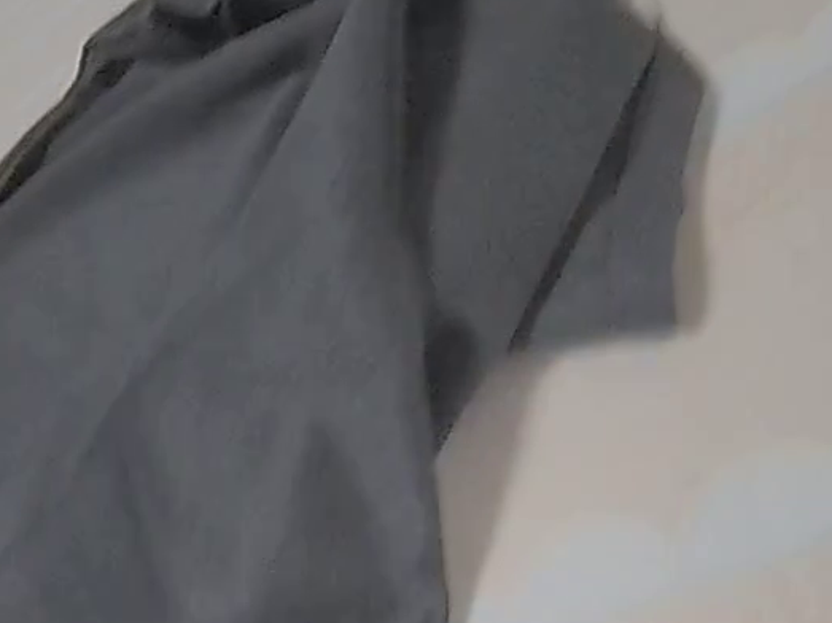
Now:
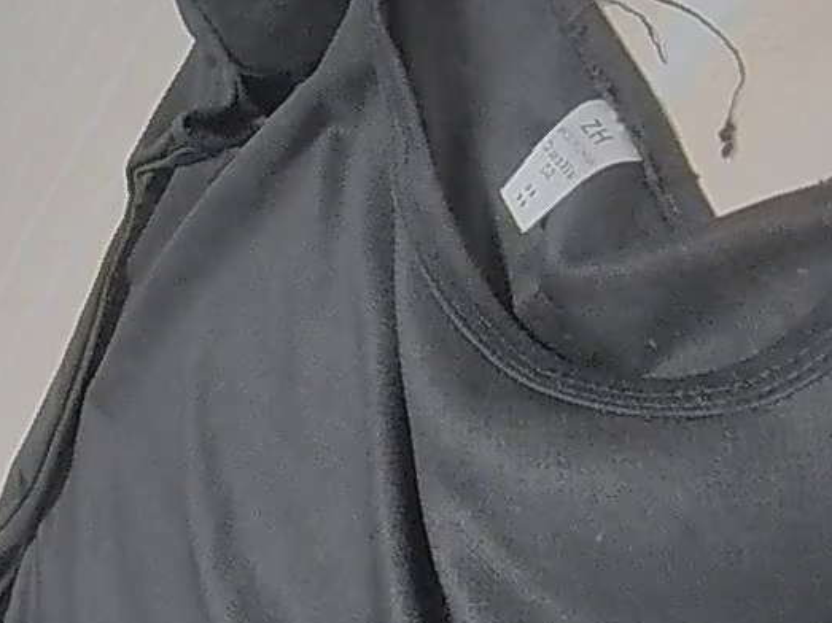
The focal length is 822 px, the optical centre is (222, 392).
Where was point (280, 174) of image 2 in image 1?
[231, 102]
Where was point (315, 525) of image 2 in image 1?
[119, 473]
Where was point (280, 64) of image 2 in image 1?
out of view
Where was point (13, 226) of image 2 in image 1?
out of view
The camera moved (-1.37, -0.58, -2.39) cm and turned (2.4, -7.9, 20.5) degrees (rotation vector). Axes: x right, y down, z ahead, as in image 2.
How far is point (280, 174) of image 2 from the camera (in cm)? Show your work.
In image 1: (231, 102)
Lens distortion: too large to triangulate
Estimated depth: about 26.4 cm
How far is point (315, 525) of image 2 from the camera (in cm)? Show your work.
In image 1: (119, 473)
Lens distortion: small
Corrected for the turn = (119, 473) rotated by (-2.4, 7.9, -20.5) degrees = (271, 518)
Parallax in x = 271 - 315 = -44 px
Pixels from centre = 271 - 222 = 49 px
Depth = (focal length * move right - pixels from centre * move ahead) / parallax = (822 * (-1.37) - 49 * (-2.39)) / (-44) = (-1126.14 - (-117.11)) / (-44) = -1009.03 / (-44) = 22.9 cm
